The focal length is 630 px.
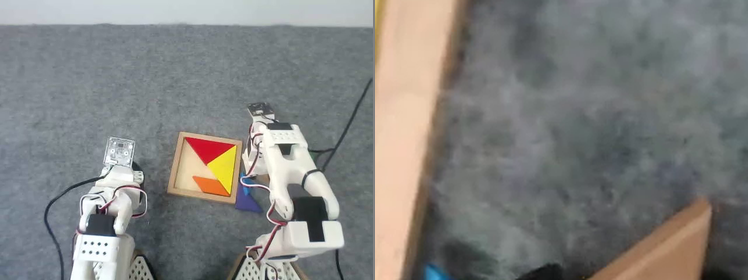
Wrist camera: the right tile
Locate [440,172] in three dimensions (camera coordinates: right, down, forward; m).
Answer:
(-0.021, 0.006, 0.113)

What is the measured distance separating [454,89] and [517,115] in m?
0.01

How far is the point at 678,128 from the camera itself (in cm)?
10.4

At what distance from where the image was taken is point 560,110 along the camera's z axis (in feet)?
0.35

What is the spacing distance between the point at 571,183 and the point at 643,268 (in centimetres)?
2.0

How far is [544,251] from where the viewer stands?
0.12 meters

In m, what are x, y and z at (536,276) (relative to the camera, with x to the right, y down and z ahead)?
(-0.005, 0.025, 0.114)

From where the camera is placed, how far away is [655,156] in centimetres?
10.7

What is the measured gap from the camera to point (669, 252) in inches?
4.19

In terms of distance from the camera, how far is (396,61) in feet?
0.31

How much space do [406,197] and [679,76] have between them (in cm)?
4.8

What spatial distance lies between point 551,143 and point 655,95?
0.065 ft

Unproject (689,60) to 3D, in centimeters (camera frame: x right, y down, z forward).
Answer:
(2.0, -1.3, 9.9)

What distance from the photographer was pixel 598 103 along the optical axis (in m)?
0.10

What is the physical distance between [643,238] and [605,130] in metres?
0.02

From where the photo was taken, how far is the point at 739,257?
11.4cm

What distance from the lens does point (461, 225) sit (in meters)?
0.12
